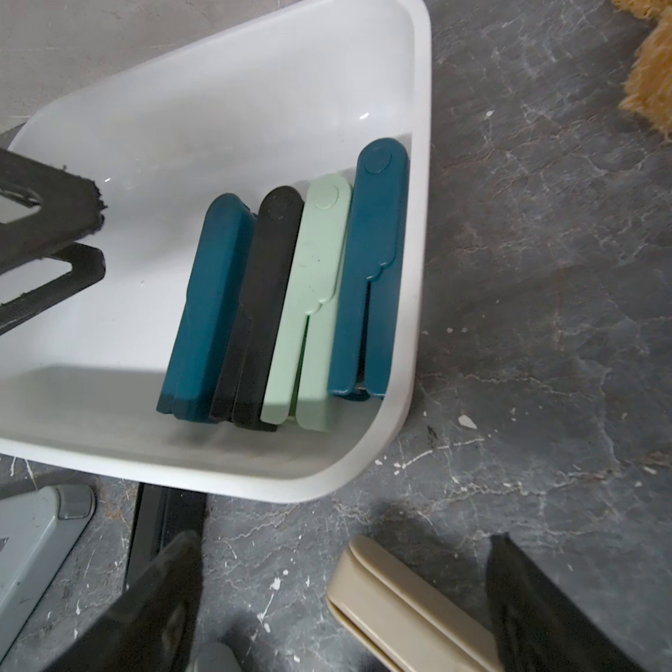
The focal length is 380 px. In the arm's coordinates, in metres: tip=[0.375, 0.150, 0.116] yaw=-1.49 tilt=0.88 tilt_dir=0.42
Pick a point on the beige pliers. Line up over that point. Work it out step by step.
Beige pliers: pixel (405, 606)
Going straight down, the gripper lands at: (428, 518)
Error right in the picture ~ -0.005 m
Error up in the picture ~ -0.029 m
Picture right, in the arm's axes = (cos(yaw), sin(yaw)) = (cos(-1.49), sin(-1.49)) = (0.081, -0.997)
Picture up, in the arm's axes = (-sin(yaw), cos(yaw)) = (0.997, 0.081)
Move = error right * picture right + error up * picture up = -0.005 * (0.081, -0.997) + (-0.029) * (0.997, 0.081) = (-0.029, 0.003) m
Target = tip + move = (0.375, 0.150) + (-0.029, 0.003) = (0.346, 0.153) m
Length of the move = sqrt((-0.029)**2 + 0.003**2) = 0.029 m
Lined up to begin with (within 0.02 m)? 0.029 >= 0.02, so no
